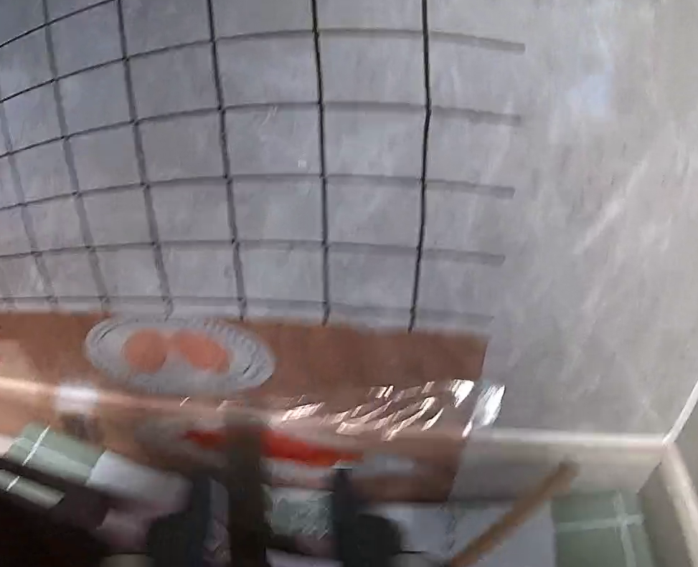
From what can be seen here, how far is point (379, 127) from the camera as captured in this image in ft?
0.556

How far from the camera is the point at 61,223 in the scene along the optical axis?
19.6 centimetres

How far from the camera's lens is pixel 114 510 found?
12.4 cm

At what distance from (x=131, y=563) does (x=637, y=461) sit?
0.279 metres

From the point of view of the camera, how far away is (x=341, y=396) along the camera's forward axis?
0.229 meters

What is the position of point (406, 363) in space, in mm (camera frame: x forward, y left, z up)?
(217, -29, -39)

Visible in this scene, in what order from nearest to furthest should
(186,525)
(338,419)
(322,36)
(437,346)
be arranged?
(186,525) < (322,36) < (437,346) < (338,419)

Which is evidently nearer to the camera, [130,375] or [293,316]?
[293,316]

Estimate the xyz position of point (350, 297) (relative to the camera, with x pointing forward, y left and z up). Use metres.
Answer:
(0.205, -0.001, -0.007)

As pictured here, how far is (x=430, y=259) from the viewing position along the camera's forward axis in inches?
7.60

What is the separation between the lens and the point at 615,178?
0.166m

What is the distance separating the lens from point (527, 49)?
0.148 m

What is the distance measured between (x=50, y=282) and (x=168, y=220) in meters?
0.093

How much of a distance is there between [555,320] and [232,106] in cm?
17.3

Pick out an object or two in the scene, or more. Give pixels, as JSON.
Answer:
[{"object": "wooden chopstick", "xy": [509, 519]}, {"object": "bin", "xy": [0, 562]}, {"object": "spoon handle", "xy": [247, 454]}]

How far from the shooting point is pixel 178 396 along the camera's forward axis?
241mm

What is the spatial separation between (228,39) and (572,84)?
13.7 centimetres
